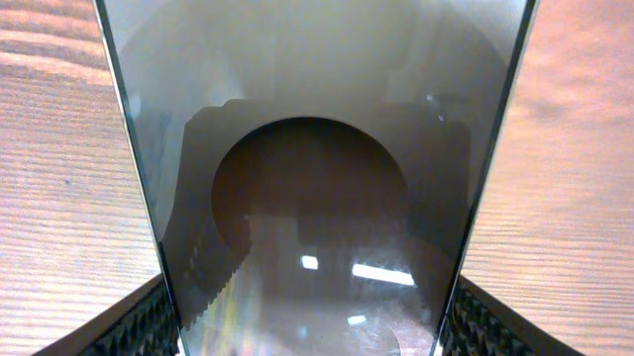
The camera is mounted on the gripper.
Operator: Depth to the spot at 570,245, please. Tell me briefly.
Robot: Depth: 22.2 centimetres.
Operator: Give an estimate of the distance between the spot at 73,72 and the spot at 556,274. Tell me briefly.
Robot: 32.6 centimetres or so.
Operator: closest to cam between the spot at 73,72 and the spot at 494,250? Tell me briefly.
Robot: The spot at 73,72.
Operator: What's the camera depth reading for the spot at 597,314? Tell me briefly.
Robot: It's 23.6 centimetres away.
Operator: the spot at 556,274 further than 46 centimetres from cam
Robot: no
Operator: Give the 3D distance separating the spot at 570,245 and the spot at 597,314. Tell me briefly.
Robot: Looks like 6.4 centimetres.
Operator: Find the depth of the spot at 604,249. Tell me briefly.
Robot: Estimated at 22.6 centimetres.
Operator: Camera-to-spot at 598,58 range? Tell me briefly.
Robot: Estimated at 20.0 centimetres.
